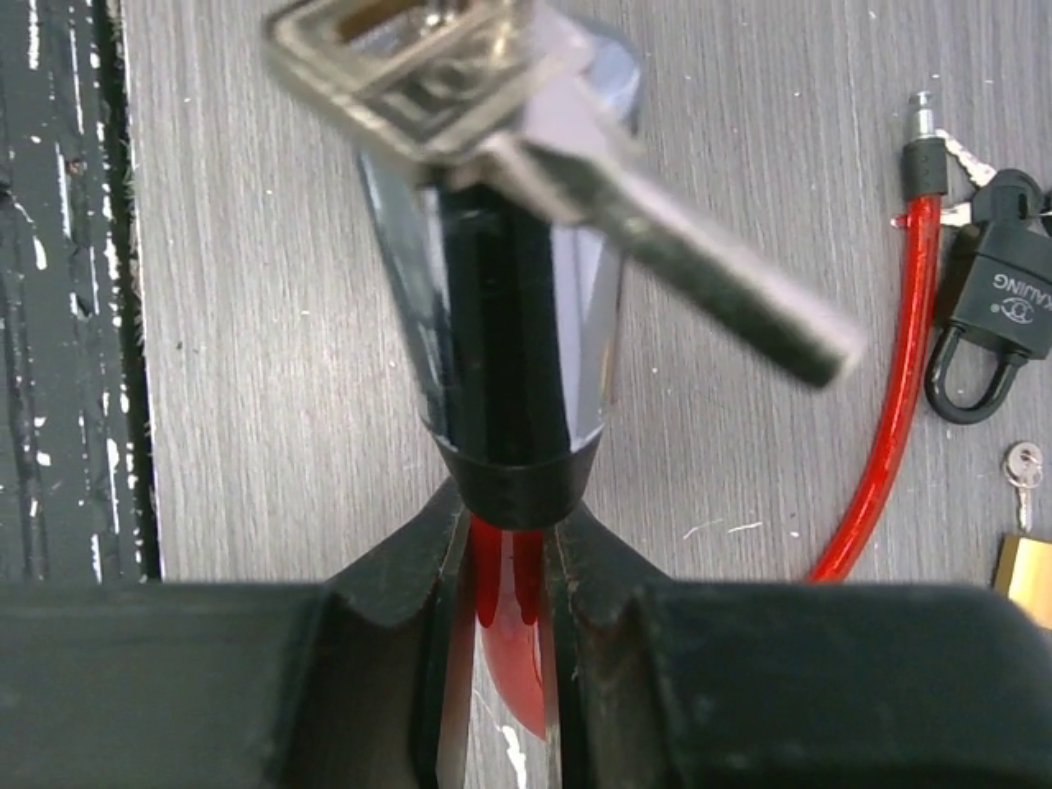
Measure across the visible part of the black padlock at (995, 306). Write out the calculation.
Physical size ≈ 12.4 cm
Edge pixels: (980, 421), (1014, 169)
Size in pixels = √((1014 - 980)² + (421 - 169)²) = 254 px
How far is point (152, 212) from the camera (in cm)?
28.1
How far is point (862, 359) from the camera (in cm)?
30.7
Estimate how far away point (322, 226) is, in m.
0.286
